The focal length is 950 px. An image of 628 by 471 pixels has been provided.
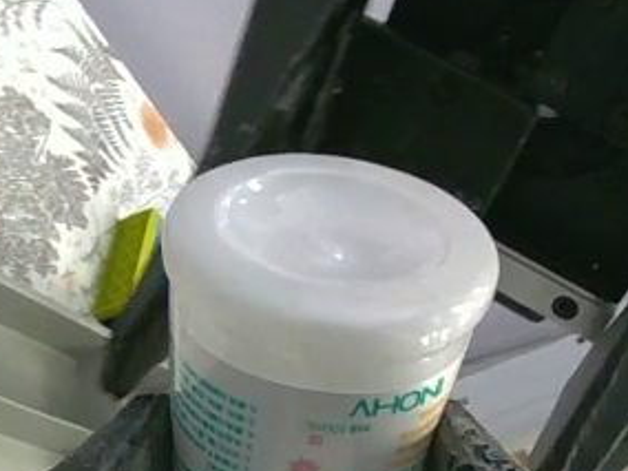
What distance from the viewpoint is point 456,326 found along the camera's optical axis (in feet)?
0.390

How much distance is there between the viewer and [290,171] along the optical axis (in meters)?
0.139

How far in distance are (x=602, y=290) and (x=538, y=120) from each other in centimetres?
4.0

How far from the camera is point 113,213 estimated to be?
0.705 meters

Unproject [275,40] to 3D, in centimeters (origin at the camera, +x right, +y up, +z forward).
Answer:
(-0.7, 3.4, 16.8)

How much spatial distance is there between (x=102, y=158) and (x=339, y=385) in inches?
24.55

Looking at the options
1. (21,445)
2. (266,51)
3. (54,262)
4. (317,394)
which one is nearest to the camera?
(317,394)

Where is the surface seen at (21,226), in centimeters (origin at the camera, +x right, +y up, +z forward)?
(-18.3, 0.5, 59.4)

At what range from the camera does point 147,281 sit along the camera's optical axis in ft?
0.516

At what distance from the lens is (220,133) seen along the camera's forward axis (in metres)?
0.164

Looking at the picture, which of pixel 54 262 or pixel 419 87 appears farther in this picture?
pixel 54 262

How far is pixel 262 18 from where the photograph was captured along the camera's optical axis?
0.169 metres

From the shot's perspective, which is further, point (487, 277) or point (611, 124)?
point (611, 124)

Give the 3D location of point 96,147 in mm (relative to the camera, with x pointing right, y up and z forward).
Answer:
(-162, 65, 710)

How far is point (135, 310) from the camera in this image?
6.17 inches

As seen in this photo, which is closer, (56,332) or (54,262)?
(56,332)

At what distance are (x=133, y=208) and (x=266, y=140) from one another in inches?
22.80

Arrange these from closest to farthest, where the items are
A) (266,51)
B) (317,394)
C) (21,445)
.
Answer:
(317,394) < (266,51) < (21,445)

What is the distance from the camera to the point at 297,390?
0.384 ft

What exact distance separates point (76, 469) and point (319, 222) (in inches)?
1.80

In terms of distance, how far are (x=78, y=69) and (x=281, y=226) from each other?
2.090ft

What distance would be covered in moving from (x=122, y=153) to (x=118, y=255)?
109 mm

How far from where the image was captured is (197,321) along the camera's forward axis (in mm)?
120
